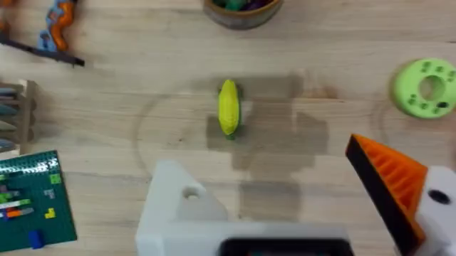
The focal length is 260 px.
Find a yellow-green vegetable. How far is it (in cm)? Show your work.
Position in the image: (228, 107)
Endpoints: (229, 80), (229, 139)
Span in pixels = 139 - 80 = 59 px
Physical span ≈ 9.1 cm
Depth = focal length * physical span / span in pixels = 260 * 9.1 / 59 = 40.1 cm
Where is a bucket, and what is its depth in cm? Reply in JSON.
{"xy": [242, 14], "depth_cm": 31.8}
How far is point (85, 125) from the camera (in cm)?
43.9
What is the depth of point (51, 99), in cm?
44.0
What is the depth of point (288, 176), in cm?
42.5
